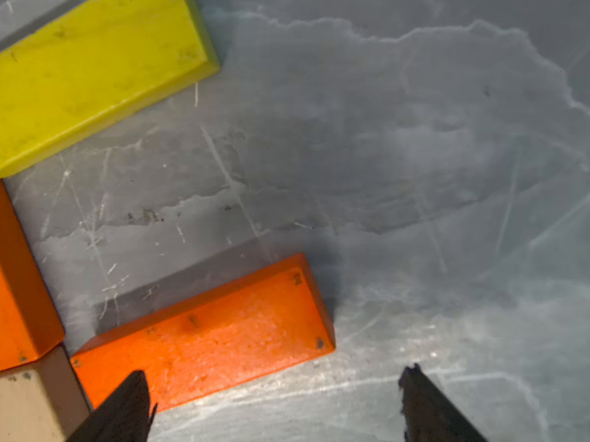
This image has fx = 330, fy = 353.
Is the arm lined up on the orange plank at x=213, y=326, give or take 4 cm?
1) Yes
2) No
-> 1)
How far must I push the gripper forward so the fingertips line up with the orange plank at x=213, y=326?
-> 0.018 m
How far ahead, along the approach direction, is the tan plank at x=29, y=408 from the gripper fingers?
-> 0.015 m
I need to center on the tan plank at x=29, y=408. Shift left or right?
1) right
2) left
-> 2)
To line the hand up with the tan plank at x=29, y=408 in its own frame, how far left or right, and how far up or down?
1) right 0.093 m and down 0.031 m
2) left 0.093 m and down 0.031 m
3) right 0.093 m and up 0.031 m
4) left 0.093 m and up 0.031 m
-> 2)
